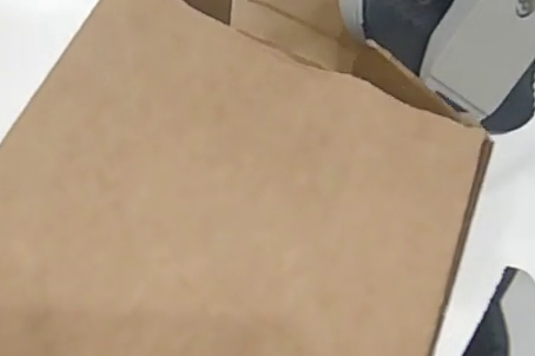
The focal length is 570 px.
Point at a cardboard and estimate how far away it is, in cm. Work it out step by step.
Location: (206, 254)
Edges: (19, 117), (442, 310)
Span in pixels = sqrt((442 - 19)**2 + (310 - 117)**2) = 465 px
Real span ~ 7.9 cm
Distance from the camera = focal length * real span / span in pixels = 570 * 7.9 / 465 = 9.7 cm
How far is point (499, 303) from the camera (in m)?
0.106
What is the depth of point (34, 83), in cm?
19.4
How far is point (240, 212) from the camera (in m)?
0.091
